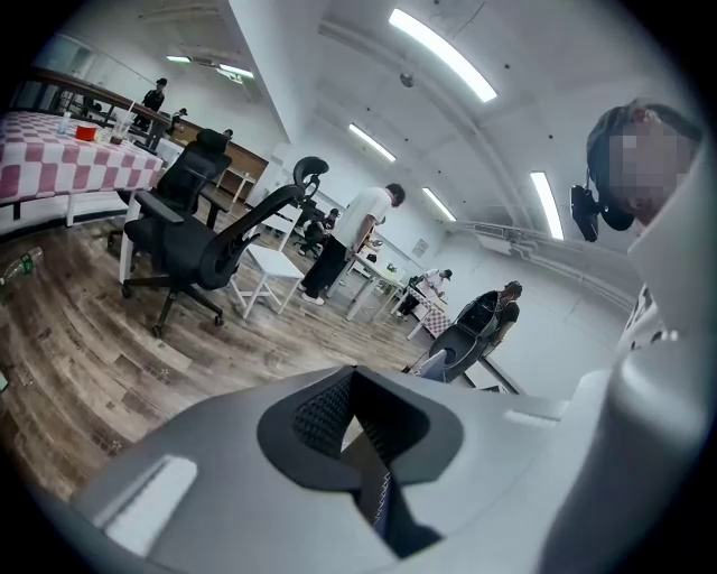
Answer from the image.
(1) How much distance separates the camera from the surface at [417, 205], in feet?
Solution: ~16.4 feet
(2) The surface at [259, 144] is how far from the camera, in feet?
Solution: ~11.6 feet
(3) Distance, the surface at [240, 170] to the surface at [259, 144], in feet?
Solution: ~3.0 feet
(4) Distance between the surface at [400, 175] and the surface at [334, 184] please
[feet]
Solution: ~6.4 feet
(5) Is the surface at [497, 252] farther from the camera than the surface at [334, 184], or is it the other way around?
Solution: the surface at [334, 184]
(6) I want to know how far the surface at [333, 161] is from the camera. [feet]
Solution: ~13.6 feet
